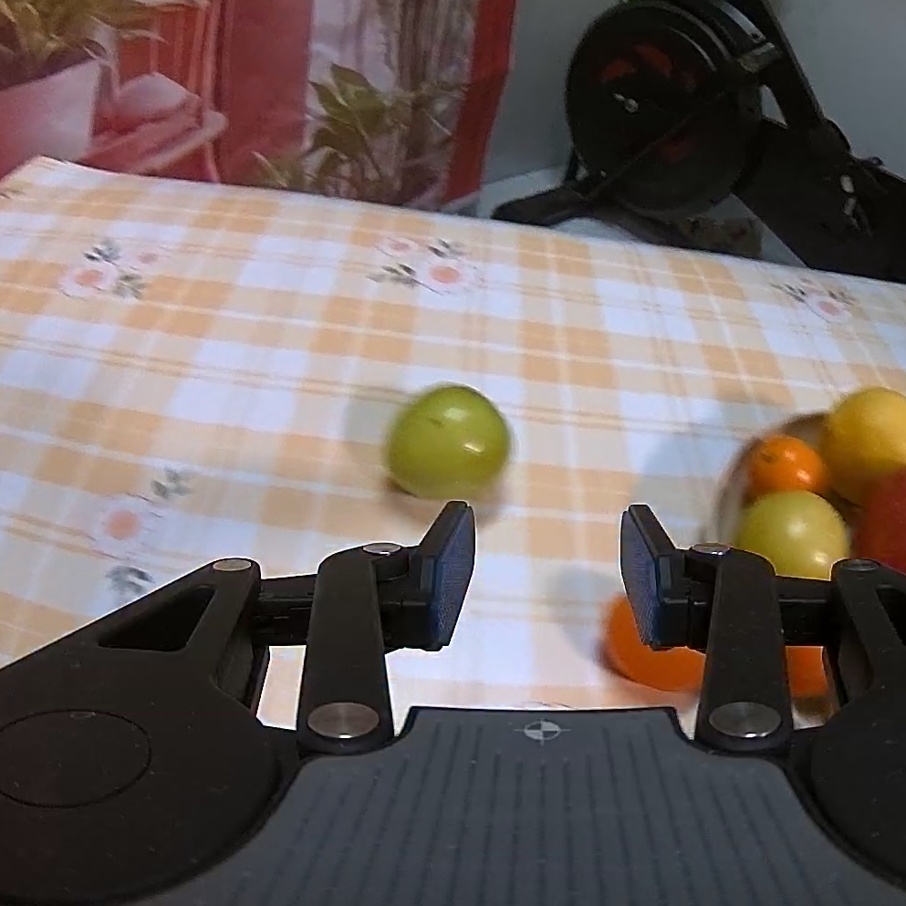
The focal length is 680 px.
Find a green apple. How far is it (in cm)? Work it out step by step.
Location: (448, 446)
Opposite edges: (403, 489), (490, 402)
Size in pixels = sqrt((490 - 403)**2 + (489 - 402)**2) = 123 px
Physical size ~ 4.6 cm
Depth = focal length * physical size / size in pixels = 680 * 4.6 / 123 = 25.4 cm
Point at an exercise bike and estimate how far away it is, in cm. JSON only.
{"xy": [666, 79], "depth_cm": 125.2}
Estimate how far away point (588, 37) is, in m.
1.360
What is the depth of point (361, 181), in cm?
84.1
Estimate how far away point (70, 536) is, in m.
0.209
